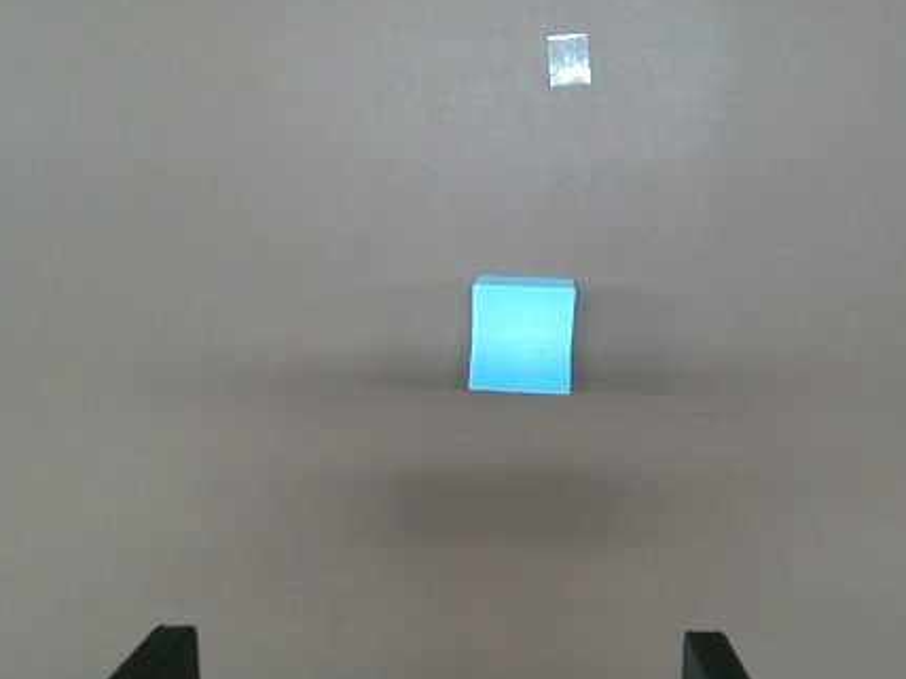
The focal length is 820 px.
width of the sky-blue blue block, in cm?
Approximately 5.6 centimetres.
